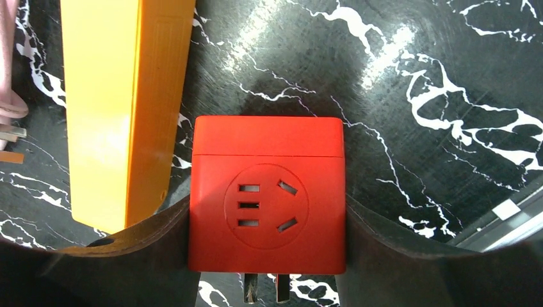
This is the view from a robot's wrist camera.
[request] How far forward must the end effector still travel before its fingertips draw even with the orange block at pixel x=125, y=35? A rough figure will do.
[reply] 20 millimetres
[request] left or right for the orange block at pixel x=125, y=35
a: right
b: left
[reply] b
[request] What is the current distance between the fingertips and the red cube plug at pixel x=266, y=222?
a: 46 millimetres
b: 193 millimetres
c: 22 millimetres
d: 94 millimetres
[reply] a
